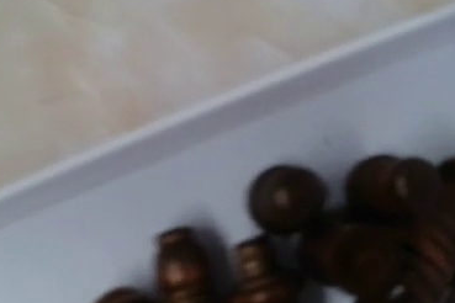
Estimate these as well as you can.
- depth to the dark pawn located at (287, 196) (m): 0.123
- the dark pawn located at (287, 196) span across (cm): 1.6
